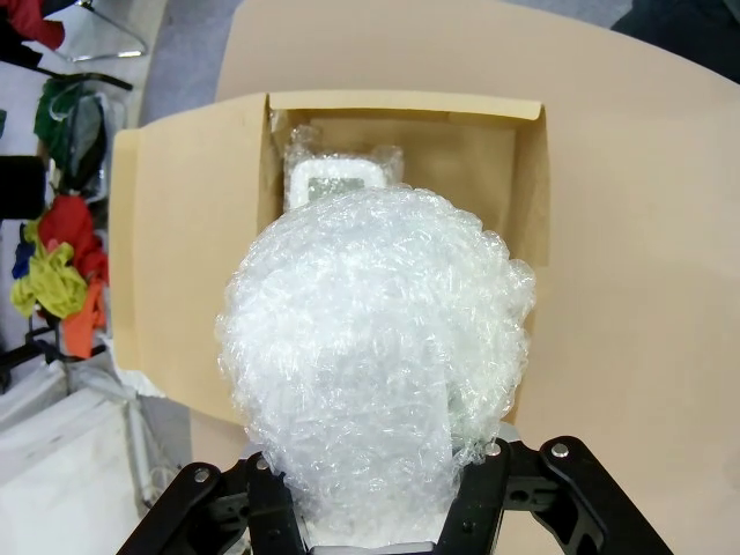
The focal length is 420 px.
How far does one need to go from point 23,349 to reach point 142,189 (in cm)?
156.9

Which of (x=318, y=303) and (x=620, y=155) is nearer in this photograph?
(x=318, y=303)

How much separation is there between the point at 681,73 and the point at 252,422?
44.7cm

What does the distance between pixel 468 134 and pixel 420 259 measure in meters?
0.27

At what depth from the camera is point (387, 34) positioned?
32.3cm

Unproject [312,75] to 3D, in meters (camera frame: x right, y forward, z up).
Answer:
(-0.053, 0.337, 0.184)

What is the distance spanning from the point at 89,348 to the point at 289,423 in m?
1.55

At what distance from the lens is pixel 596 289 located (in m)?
0.34

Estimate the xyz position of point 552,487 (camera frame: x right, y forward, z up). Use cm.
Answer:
(4.6, 9.2, -5.2)

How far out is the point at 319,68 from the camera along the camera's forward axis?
33.5cm

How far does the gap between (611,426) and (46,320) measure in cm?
174.7

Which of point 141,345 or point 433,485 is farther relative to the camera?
point 141,345

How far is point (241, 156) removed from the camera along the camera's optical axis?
27.0 centimetres

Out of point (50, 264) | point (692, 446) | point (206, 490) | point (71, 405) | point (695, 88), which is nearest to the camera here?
point (206, 490)

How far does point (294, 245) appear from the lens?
0.341 feet

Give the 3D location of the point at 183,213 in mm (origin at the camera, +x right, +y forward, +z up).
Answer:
(-148, 302, 56)

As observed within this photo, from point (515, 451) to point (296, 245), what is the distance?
0.08 m

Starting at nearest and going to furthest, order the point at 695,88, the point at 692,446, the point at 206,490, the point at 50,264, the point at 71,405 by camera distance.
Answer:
1. the point at 206,490
2. the point at 695,88
3. the point at 692,446
4. the point at 50,264
5. the point at 71,405

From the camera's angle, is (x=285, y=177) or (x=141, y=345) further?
(x=141, y=345)

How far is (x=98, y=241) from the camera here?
1.23 m

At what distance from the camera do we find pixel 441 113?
10.39 inches

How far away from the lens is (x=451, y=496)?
0.10 metres

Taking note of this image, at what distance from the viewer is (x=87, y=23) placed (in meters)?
1.25
